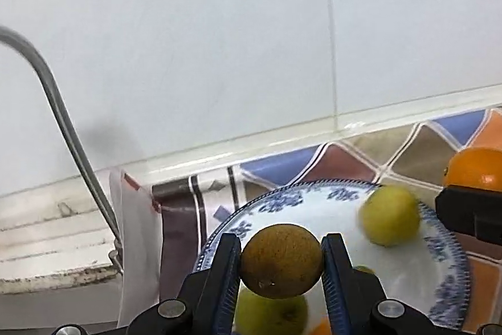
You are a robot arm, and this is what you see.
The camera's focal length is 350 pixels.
Query: Was the camera aimed too far left to have the blue-rimmed plate @ [425, 272] centred?
Result: Yes.
Query: Which side border of the image, left or right, has less space between it and the blue-rimmed plate @ [425, 272]?
Result: Right.
